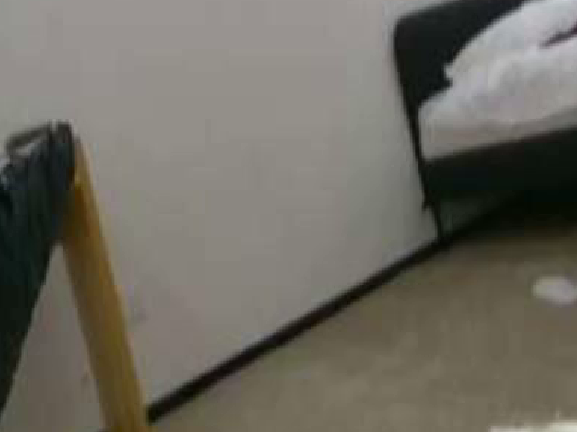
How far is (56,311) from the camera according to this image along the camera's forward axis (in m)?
2.441

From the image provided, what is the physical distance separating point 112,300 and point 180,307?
1.717ft

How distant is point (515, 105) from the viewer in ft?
8.770

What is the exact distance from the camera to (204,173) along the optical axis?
105.93 inches

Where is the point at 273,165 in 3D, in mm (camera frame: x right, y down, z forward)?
(-54, -154, 2837)

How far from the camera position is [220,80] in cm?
274.5

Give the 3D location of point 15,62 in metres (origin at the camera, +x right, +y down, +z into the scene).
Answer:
(-0.896, -0.383, 2.376)

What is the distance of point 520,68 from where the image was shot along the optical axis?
2670mm

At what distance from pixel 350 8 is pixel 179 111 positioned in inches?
34.37

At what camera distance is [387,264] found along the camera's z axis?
3057 mm

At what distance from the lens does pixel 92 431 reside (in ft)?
8.117

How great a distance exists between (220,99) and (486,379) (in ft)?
4.412

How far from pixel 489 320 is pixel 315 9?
127.7 cm

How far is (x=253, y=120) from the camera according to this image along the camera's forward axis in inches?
110.40

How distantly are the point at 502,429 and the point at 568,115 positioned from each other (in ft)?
4.261

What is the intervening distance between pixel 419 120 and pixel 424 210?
302mm

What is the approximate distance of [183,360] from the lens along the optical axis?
260.3 centimetres

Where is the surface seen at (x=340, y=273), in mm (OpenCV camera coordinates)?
(214, 170, 2947)
